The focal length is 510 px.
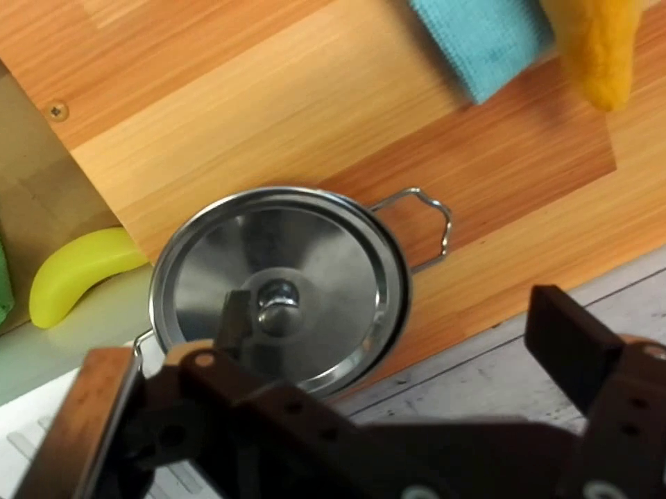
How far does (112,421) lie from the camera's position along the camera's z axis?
90 mm

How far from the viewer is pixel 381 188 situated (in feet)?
0.723

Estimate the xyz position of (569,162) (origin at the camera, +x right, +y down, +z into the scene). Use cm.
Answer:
(10.3, -3.8, 22.9)

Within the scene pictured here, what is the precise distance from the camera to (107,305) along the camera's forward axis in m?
0.293

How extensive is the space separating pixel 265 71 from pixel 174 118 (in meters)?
0.040

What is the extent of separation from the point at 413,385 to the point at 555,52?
0.530ft

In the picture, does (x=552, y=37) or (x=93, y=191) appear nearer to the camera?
(x=552, y=37)

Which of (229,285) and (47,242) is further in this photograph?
(47,242)

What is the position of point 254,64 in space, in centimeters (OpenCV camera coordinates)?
(-3.0, -7.1, 19.3)

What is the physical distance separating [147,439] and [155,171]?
5.14 inches

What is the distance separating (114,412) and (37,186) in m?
0.248

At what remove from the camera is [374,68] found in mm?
200

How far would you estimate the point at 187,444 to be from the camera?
4.12 inches

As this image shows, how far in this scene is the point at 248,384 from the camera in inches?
4.00

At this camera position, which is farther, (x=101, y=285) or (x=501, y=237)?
(x=101, y=285)

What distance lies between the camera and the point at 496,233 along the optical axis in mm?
237

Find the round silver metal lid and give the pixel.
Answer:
[284, 284]

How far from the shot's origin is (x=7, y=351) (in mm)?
303
